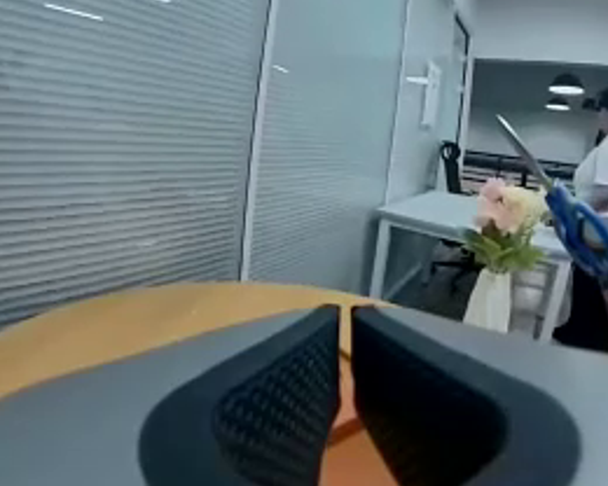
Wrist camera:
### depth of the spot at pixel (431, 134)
248.9 centimetres

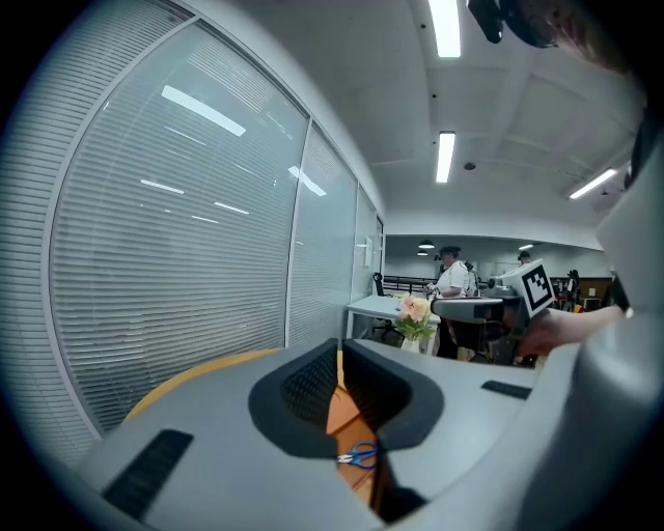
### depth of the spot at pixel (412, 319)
44.1 centimetres

